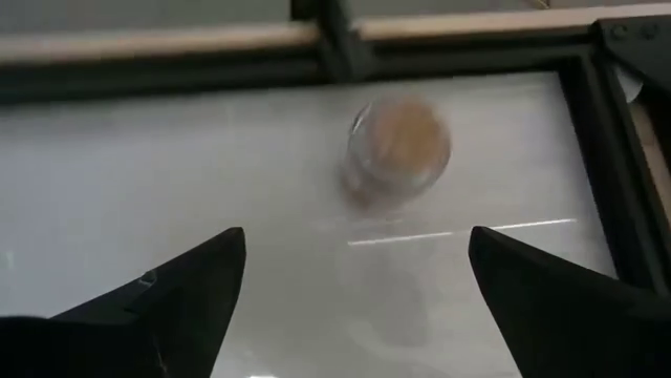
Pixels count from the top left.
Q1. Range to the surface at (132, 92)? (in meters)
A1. 0.180 meters

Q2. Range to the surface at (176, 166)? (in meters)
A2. 0.179 meters

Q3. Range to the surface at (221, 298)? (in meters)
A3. 0.087 meters

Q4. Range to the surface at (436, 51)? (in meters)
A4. 0.190 meters

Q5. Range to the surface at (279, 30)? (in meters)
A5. 0.195 meters

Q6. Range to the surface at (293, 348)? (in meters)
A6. 0.164 meters

